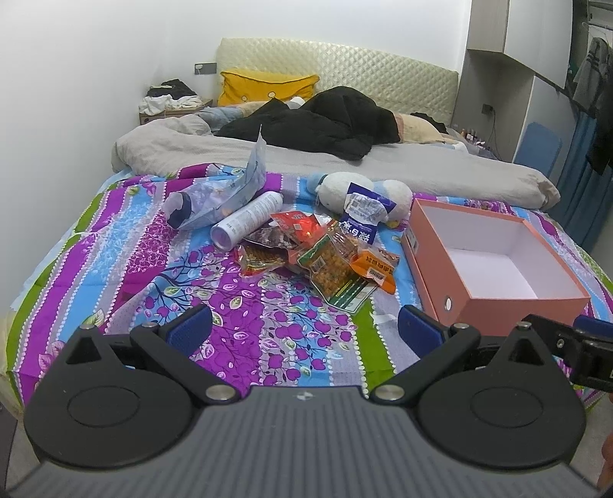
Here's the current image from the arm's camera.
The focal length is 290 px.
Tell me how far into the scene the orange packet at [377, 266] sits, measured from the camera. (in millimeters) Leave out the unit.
520
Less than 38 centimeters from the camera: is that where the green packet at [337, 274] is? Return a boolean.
false
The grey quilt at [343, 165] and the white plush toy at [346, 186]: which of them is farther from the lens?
grey quilt
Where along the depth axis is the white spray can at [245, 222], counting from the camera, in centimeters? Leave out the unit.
57.8
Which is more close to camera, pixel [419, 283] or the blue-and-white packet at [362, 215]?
pixel [419, 283]
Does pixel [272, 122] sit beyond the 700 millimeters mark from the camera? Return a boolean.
true
